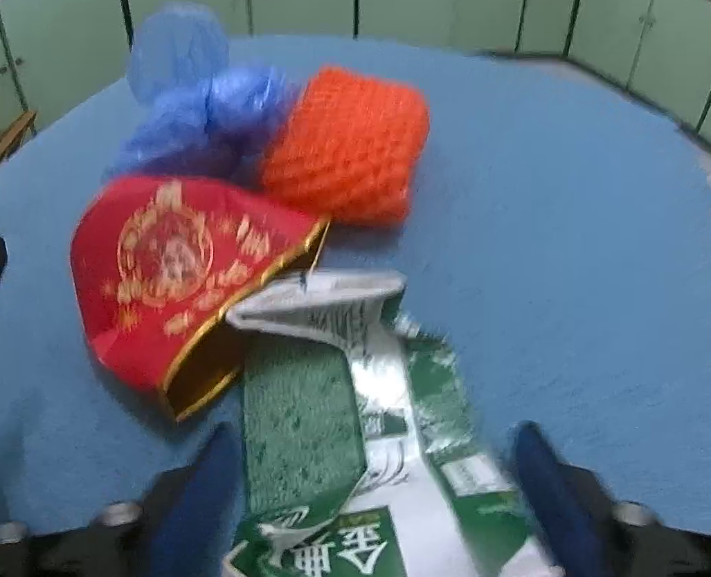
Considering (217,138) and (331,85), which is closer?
(217,138)

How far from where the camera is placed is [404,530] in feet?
0.26

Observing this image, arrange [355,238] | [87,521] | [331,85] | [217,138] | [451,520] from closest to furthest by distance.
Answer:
[451,520], [87,521], [217,138], [355,238], [331,85]

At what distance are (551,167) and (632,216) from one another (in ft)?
0.19

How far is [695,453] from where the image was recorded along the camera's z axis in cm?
10.9

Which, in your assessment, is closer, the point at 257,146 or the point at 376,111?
the point at 257,146

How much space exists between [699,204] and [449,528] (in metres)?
0.27

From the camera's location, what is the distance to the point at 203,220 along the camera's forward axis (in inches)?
6.09

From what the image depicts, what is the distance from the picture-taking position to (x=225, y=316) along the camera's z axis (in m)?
0.12

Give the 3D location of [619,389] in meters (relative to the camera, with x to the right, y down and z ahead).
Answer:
(0.097, 0.036, 0.131)

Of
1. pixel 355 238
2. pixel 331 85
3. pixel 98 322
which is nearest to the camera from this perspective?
pixel 98 322

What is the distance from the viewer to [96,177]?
241 millimetres

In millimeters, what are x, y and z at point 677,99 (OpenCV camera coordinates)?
(1553, -975, 1490)

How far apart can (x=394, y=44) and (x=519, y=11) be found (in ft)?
6.29

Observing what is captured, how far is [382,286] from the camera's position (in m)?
0.13

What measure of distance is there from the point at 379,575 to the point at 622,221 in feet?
0.69

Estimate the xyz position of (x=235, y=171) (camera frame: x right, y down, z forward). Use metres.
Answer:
(-0.053, -0.052, 0.178)

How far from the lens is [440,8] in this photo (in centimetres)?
156.4

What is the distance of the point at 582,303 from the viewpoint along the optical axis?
6.27 inches

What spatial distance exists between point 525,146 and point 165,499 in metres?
0.26

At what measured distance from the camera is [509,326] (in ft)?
0.50

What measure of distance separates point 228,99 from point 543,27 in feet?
7.88

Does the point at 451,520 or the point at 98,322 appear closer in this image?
the point at 451,520
